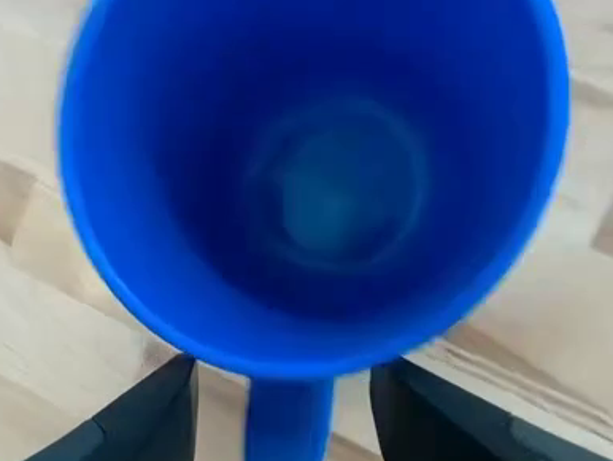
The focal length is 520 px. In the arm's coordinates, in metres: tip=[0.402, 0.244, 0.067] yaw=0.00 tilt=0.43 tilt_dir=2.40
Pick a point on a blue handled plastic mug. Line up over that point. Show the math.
Blue handled plastic mug: pixel (312, 142)
Spot straight below the gripper: (337, 326)
Error right in the picture ≈ -0.008 m
Error up in the picture ≈ 0.061 m
Picture right, in the arm's axes = (cos(yaw), sin(yaw)) = (cos(0.00), sin(0.00)) = (1.000, 0.000)
Picture up, in the arm's axes = (-sin(yaw), cos(yaw)) = (0.000, 1.000)
Move = error right · picture right + error up · picture up = -0.008 · (1.000, 0.000) + 0.061 · (0.000, 1.000) = (-0.008, 0.061) m
Target = tip + move = (0.402, 0.244) + (-0.008, 0.061) = (0.394, 0.305) m
Distance to move = √((-0.008)² + 0.061²) = 0.062 m
Lined up before moving (within 0.02 m)? 0.062 ≥ 0.02, so no
